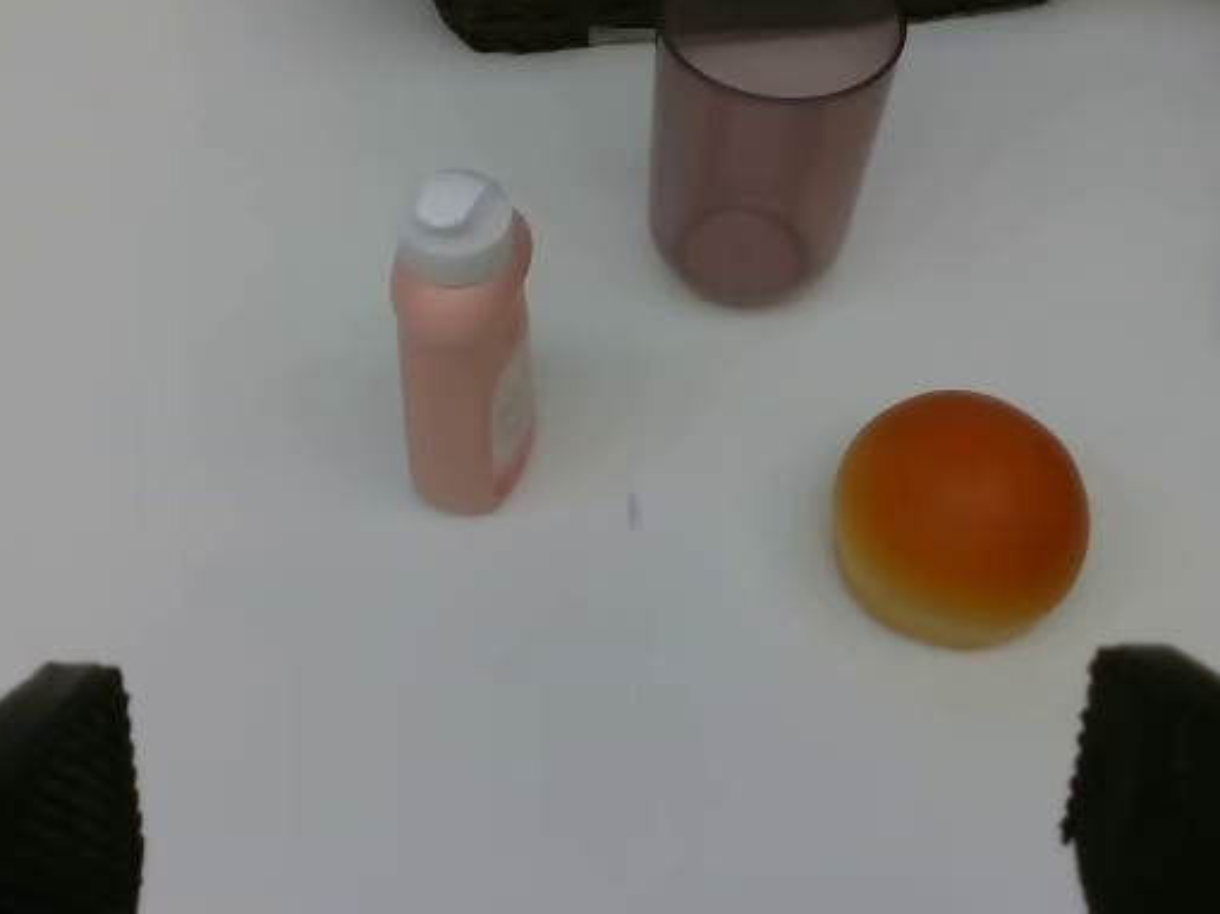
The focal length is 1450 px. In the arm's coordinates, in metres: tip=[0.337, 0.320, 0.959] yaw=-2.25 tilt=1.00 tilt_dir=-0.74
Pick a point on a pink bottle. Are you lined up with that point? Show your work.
Pink bottle: pixel (467, 352)
Where the gripper would land, going straight down: below the image
Offset right in the image ≈ -0.009 m
Offset up in the image ≈ 0.153 m
Image right, in the arm's axes = (cos(yaw), sin(yaw)) = (cos(-2.25), sin(-2.25)) = (-0.628, -0.778)
Image up, in the arm's axes = (-sin(yaw), cos(yaw)) = (0.778, -0.628)
Move = offset right × image right + offset up × image up = -0.009 × (-0.628, -0.778) + 0.153 × (0.778, -0.628) = (0.125, -0.089) m
New position = tip + move = (0.337, 0.320) + (0.125, -0.089) = (0.462, 0.231) m
Length of the move = √(0.125² + (-0.089)²) = 0.153 m
Lined up (within 0.02 m)? 0.153 ≥ 0.02, so no
